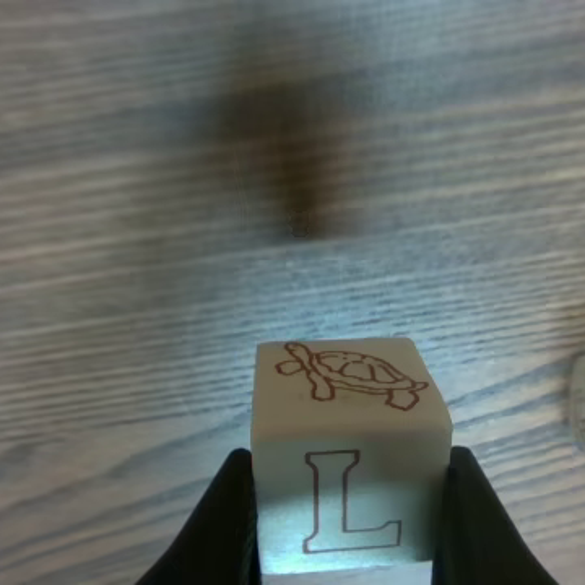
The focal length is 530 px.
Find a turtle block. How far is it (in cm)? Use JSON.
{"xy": [350, 415], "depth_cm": 8.1}
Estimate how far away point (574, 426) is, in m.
0.169
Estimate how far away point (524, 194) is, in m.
0.142
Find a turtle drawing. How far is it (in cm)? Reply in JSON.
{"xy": [340, 371], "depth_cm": 9.4}
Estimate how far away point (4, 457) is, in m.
0.168
